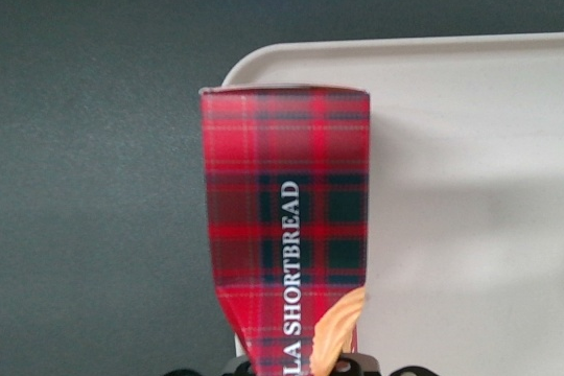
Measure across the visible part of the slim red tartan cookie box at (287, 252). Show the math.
Actual span ≈ 3.8 cm
Edge pixels: (211, 255), (365, 250)
Span in pixels = √((365 - 211)² + (255 - 250)²) = 154 px
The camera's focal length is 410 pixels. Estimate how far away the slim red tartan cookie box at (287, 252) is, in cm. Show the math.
Distance = focal length · actual span / span in pixels = 410 · 3.8 / 154 = 10.1 cm
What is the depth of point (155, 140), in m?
0.20
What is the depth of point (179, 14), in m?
0.20
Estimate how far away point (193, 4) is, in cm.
19.8
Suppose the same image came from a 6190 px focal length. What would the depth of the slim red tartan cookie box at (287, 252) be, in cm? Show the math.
Distance = focal length · actual span / span in pixels = 6190 · 3.8 / 154 = 152.7 cm
